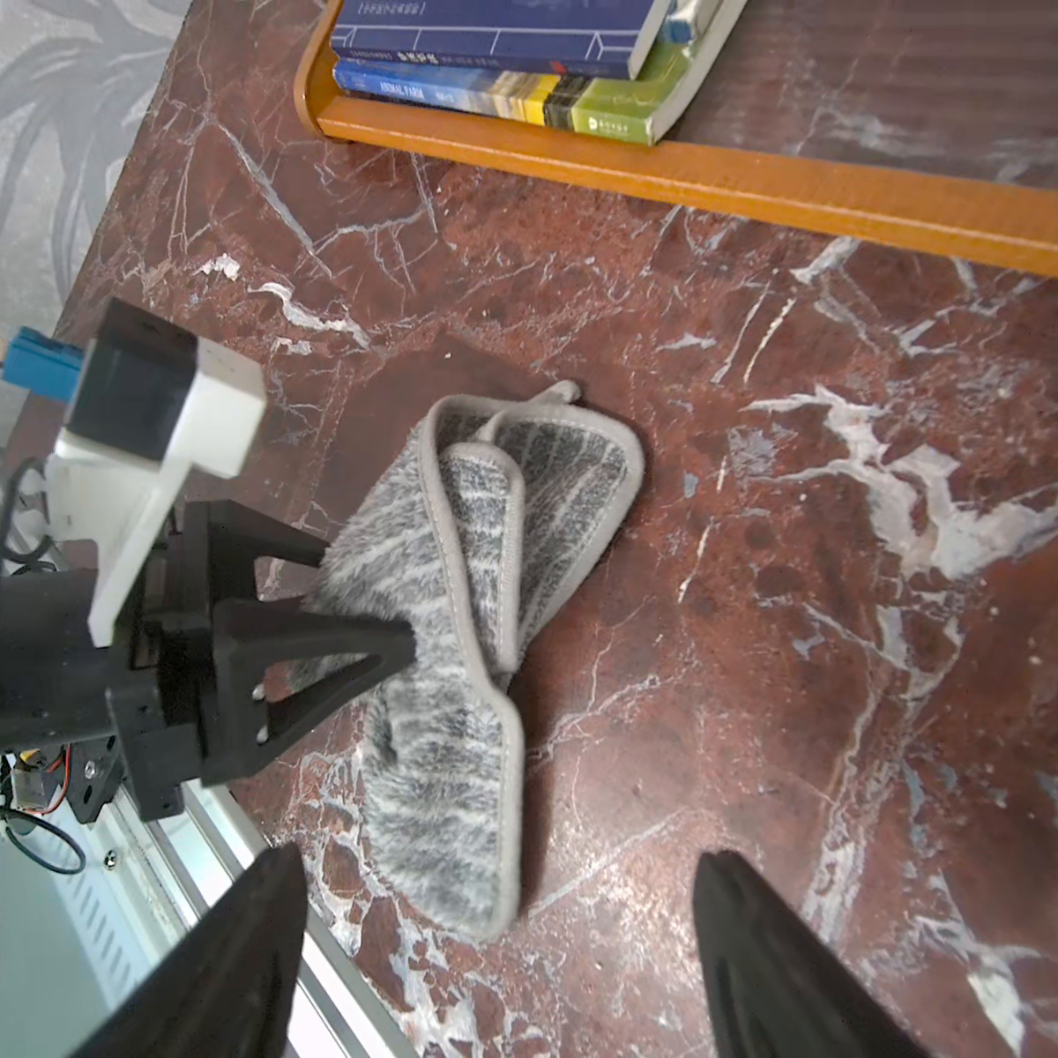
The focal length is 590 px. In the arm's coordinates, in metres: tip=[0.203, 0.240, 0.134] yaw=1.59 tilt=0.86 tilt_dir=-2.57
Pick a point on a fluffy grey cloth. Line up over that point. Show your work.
Fluffy grey cloth: pixel (475, 538)
Going straight down, the gripper lands at: (693, 775)
Gap right in the picture ≈ -0.061 m
Gap up in the picture ≈ 0.075 m
Picture right, in the arm's axes = (cos(yaw), sin(yaw)) = (cos(1.59), sin(1.59)) = (-0.019, 1.000)
Picture up, in the arm's axes = (-sin(yaw), cos(yaw)) = (-1.000, -0.019)
Move = gap right · picture right + gap up · picture up = -0.061 · (-0.019, 1.000) + 0.075 · (-1.000, -0.019) = (-0.074, -0.062) m
Goal = tip + move = (0.203, 0.240) + (-0.074, -0.062) = (0.129, 0.178) m
Length of the move = √((-0.074)² + (-0.062)²) = 0.097 m
Lined up before the move (within 0.02 m)? 0.097 ≥ 0.02, so no
